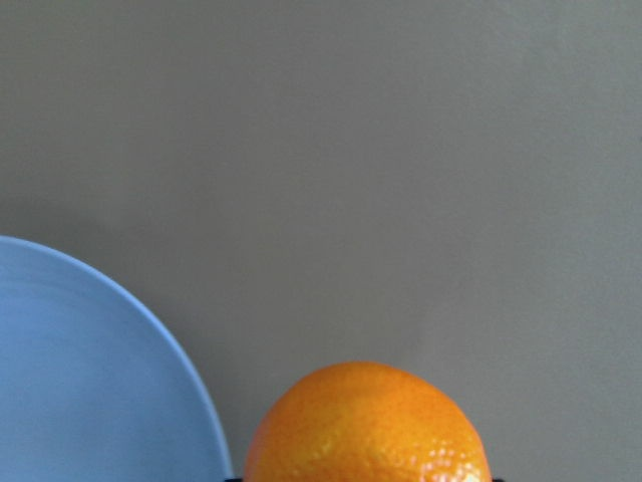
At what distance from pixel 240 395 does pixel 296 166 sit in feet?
0.367

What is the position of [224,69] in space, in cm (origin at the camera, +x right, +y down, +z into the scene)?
(-4.7, -8.1, 22.1)

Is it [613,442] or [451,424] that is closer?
[451,424]

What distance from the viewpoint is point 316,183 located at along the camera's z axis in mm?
218

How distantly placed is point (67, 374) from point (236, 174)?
125mm

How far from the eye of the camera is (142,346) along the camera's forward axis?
21.2 centimetres

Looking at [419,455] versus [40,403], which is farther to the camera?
[40,403]

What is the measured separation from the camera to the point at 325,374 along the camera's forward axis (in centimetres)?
15.1

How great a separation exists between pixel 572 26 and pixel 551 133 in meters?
0.049

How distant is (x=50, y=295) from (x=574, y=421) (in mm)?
249

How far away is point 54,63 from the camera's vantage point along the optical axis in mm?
225

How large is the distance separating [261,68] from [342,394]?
0.154 m

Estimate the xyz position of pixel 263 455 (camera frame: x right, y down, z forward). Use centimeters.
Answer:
(-1.8, 6.6, 14.3)

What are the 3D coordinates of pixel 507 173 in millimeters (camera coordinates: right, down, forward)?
(85, -30, 213)

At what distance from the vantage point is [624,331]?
0.210 meters

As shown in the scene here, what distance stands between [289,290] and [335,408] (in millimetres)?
87

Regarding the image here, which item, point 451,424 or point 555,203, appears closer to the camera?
point 451,424

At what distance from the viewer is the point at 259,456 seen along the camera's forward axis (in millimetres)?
144

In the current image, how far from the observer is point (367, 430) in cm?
13.2

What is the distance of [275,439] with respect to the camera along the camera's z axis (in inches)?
5.61

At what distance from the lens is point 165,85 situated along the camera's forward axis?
0.222m
